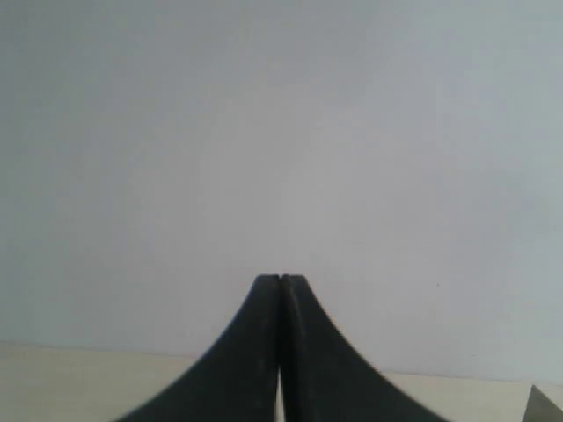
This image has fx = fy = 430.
Question: Given the spot at (427, 21) and the spot at (515, 385), return the one closer to the camera.
Answer: the spot at (427, 21)

Question: Camera-to-spot at (244, 261) range, in inches?
Answer: 27 in

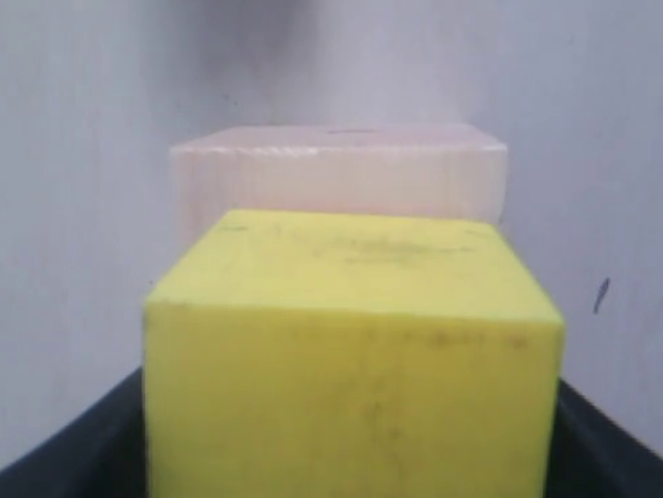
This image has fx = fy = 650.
Question: Given the spot at (576, 354) and the spot at (350, 167), return the one closer to the camera.
Answer: the spot at (350, 167)

Question: Camera-to-spot at (516, 7) range, in inches?
Answer: 8 in

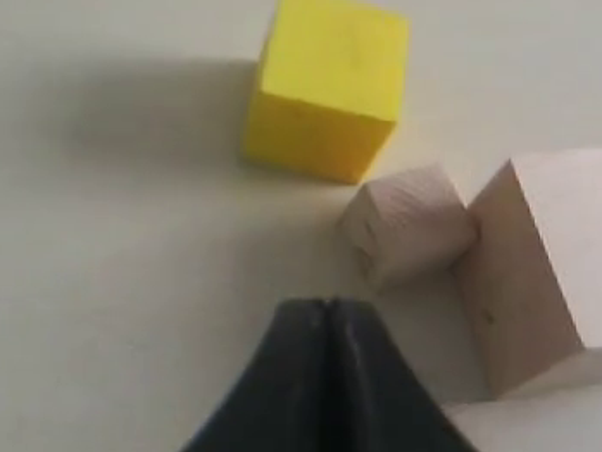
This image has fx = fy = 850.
Question: Given the spot at (171, 81) and the spot at (554, 302), return the one closer to the camera.
Answer: the spot at (554, 302)

Question: Camera-to-spot at (326, 88) range, in inches?
Answer: 14 in

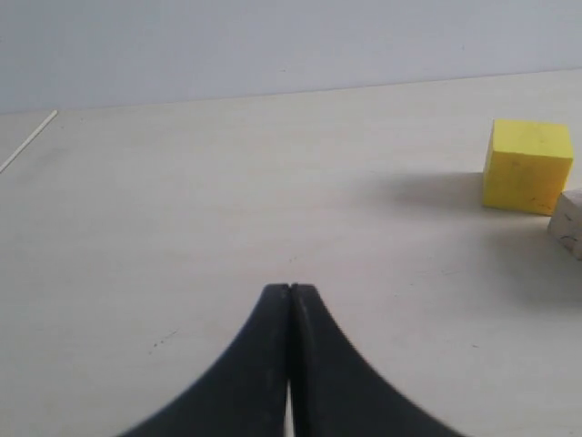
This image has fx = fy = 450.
Question: Given the spot at (516, 92) and the spot at (283, 201), return the one closer to the camera.
Answer: the spot at (283, 201)

Question: Camera-to-spot at (135, 66) range, in inches?
Answer: 25 in

